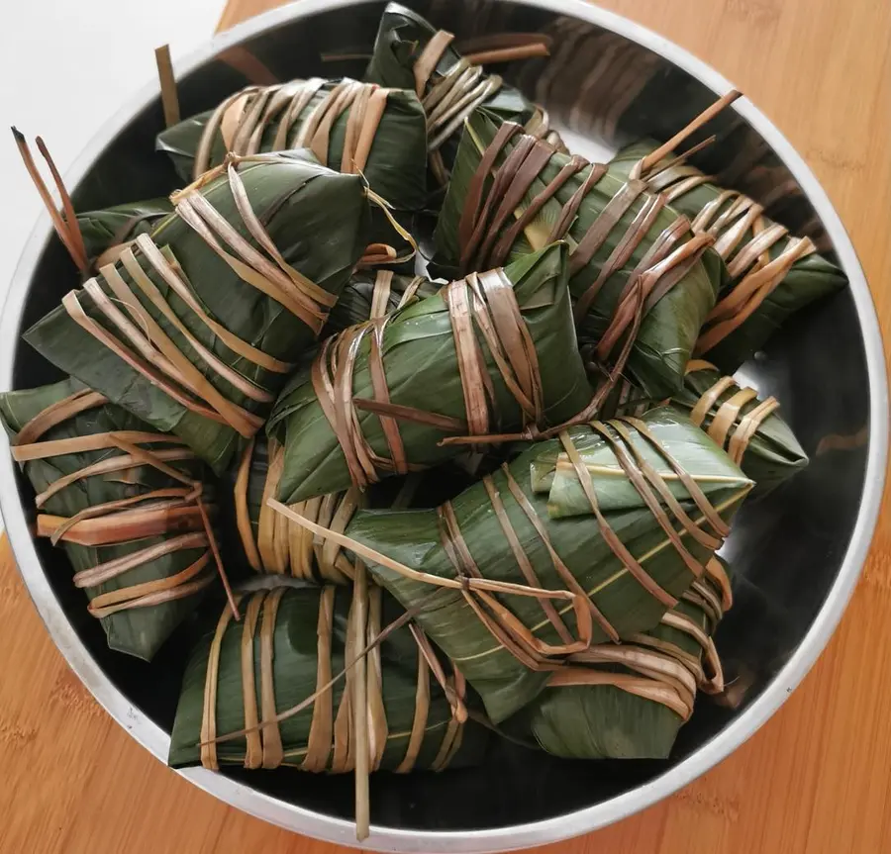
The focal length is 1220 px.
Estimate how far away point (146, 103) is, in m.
0.444
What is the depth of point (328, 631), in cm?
40.7
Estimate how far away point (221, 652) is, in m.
0.407
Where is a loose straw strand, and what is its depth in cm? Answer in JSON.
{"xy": [167, 85], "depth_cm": 44.2}
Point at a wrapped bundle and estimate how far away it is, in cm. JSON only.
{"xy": [555, 547], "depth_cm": 37.4}
